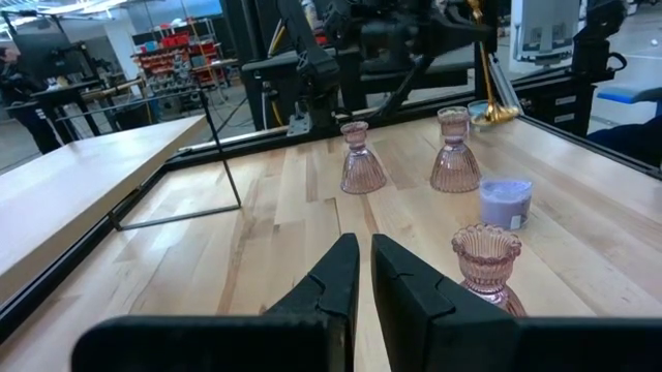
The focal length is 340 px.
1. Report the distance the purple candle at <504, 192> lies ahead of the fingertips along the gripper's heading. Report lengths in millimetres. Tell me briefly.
Roughly 218 mm.
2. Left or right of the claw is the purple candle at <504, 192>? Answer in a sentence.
I'm going with right.
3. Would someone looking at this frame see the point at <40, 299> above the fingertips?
No.
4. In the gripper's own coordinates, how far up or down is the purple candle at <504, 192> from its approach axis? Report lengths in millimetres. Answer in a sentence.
Shift 63 mm down.
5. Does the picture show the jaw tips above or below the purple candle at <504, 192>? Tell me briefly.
The jaw tips appear below the purple candle at <504, 192> in the picture.
